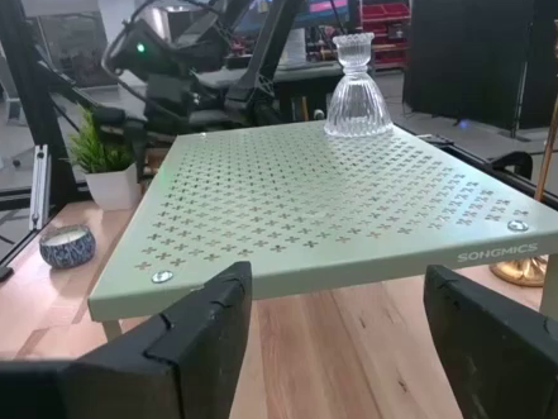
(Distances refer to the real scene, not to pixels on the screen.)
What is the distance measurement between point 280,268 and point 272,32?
2.028 feet

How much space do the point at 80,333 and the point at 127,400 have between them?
412mm

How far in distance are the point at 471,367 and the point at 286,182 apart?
0.712 ft

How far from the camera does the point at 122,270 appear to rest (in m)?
0.20

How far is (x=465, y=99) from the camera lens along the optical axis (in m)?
4.48

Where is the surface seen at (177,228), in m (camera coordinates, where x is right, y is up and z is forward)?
(-0.057, -0.011, 0.235)

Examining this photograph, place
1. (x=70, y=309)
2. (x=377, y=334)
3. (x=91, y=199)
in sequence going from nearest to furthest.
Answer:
1. (x=377, y=334)
2. (x=70, y=309)
3. (x=91, y=199)

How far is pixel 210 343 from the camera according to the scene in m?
0.07

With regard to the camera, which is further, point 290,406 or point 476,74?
point 476,74

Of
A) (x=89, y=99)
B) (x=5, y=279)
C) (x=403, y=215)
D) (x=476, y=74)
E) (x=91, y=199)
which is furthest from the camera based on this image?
(x=476, y=74)

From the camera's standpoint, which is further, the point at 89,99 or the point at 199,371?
the point at 89,99

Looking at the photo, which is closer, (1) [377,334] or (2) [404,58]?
(1) [377,334]

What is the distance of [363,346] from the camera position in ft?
1.14

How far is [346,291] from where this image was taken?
0.42 meters

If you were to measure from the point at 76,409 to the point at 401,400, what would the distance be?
0.30 metres

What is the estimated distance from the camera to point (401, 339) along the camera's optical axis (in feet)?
1.14

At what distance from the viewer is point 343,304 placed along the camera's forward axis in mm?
404

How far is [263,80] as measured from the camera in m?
0.72

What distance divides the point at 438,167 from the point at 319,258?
14.6cm

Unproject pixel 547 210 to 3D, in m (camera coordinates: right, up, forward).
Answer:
(0.142, -0.001, 0.208)

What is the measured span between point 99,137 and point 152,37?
0.17 meters

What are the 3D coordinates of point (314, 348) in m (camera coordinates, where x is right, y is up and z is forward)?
(0.031, -0.120, 0.351)

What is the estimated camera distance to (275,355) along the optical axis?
350 millimetres
